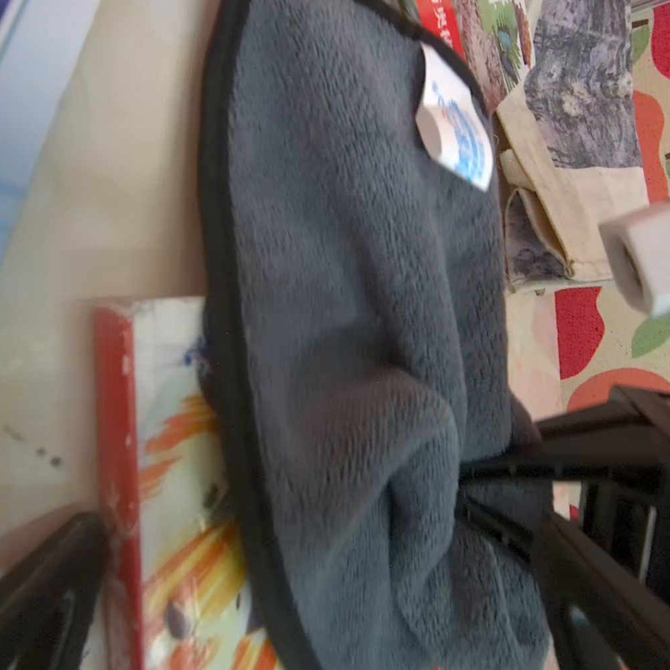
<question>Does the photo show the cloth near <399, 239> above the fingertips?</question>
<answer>Yes.</answer>
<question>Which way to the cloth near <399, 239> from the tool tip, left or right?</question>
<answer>Right.</answer>
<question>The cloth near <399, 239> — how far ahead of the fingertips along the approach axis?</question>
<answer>~5.8 centimeters.</answer>
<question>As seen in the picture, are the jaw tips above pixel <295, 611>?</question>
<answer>Yes.</answer>
